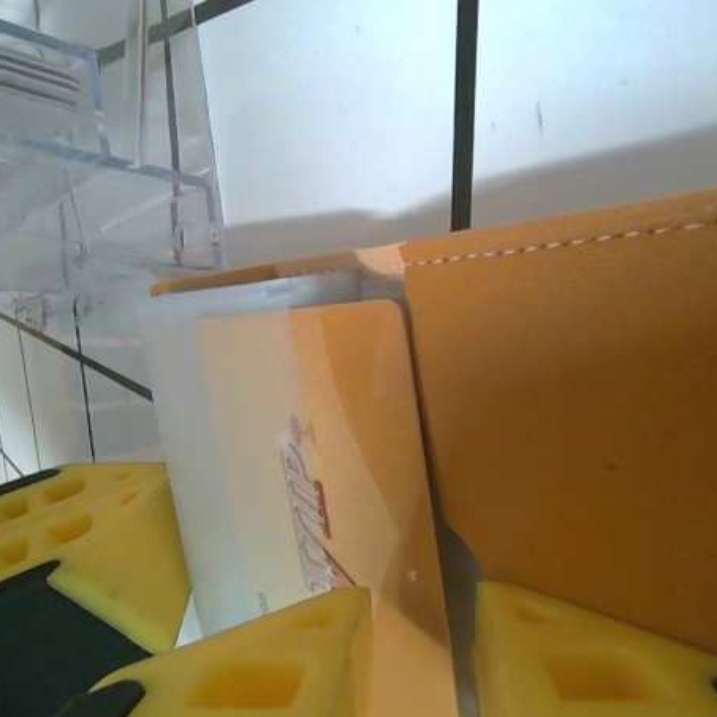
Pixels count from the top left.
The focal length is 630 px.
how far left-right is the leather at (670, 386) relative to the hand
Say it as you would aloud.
Right one inch
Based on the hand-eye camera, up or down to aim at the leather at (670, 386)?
Up
